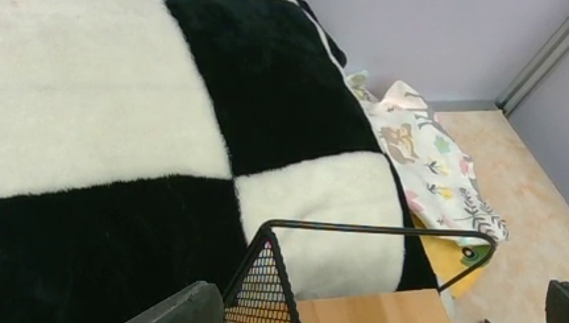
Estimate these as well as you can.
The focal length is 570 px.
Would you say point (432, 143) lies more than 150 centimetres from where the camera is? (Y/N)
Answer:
N
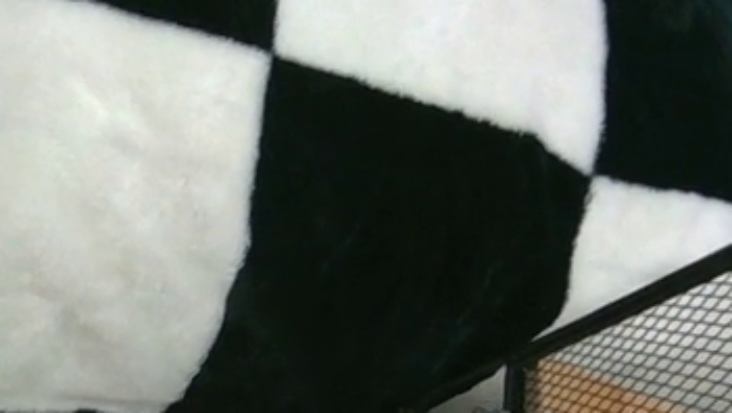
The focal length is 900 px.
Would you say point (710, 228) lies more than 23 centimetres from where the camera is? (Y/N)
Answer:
Y
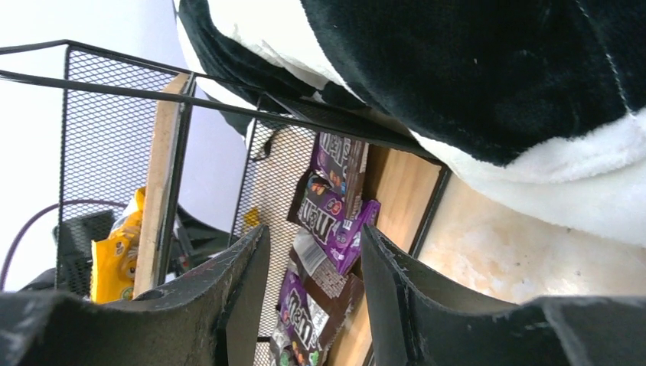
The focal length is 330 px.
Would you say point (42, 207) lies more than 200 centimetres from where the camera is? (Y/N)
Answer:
N
